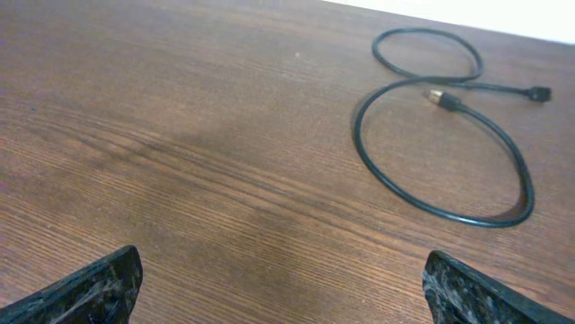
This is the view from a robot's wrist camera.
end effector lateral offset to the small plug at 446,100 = Right by 0.171m
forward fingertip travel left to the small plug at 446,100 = 0.240m
